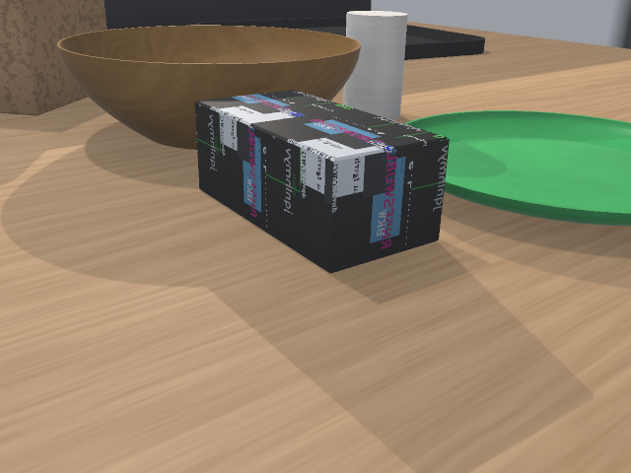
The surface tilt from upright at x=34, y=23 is 0 degrees.
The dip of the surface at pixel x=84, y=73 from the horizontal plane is 69 degrees.
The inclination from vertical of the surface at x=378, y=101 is 0 degrees.
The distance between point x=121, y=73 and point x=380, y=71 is 167 millimeters.
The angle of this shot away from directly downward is 66 degrees.
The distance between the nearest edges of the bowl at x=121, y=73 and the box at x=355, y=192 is 10 millimeters.
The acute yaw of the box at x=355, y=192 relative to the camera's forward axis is 36 degrees.
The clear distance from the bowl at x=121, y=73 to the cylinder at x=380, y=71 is 6 millimeters.
